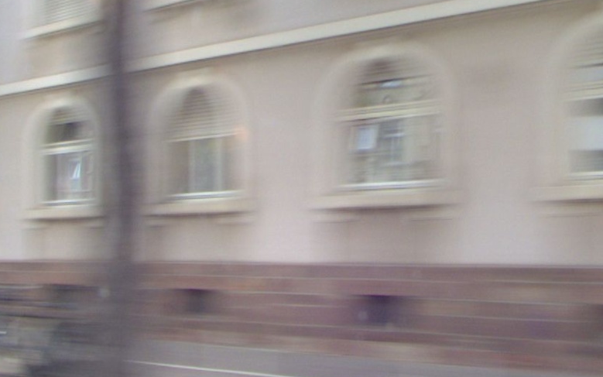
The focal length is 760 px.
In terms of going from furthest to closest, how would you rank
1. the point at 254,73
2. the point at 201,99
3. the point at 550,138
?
the point at 201,99
the point at 254,73
the point at 550,138

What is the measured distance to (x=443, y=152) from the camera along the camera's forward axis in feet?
29.7

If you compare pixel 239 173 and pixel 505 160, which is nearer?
pixel 505 160

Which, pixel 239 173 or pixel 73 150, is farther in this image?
pixel 73 150

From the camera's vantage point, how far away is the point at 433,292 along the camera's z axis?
29.3 ft

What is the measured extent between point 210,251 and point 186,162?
1.61m

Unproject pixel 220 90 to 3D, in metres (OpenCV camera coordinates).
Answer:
(-1.15, -1.32, 11.04)

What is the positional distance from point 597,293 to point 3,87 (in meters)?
10.8

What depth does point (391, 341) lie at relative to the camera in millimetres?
9216

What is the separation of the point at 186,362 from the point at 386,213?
306 centimetres

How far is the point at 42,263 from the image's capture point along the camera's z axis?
13105 mm

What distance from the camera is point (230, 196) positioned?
35.8 feet

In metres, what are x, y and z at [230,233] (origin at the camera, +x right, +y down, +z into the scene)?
(-1.01, 0.62, 10.91)

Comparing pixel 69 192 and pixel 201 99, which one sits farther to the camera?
pixel 69 192

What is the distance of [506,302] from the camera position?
27.6ft

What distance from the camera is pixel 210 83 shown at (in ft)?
36.8

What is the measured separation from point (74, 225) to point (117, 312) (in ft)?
24.4

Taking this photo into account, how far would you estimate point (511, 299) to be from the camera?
838cm

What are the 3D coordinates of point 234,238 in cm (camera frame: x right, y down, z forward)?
(-93, 69, 1084)

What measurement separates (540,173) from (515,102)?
0.83 m

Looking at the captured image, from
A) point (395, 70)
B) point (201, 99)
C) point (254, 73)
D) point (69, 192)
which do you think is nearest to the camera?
point (395, 70)

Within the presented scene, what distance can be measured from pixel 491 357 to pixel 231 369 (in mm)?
3029

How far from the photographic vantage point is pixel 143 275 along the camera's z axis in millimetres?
5906
